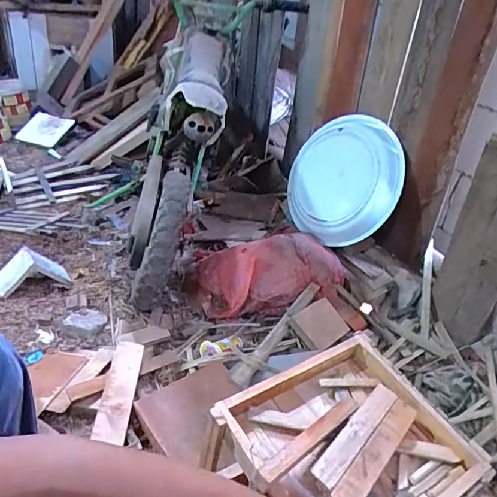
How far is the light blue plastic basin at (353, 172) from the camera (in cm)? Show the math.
Edges: (346, 115), (346, 246)
Real span ≈ 38.5 cm
Apparent span = 246 − 115 = 131 px
Focal length ≈ 440 px
Depth = focal length × real span / apparent span = 440 × 38.5 / 131 = 129.3 cm
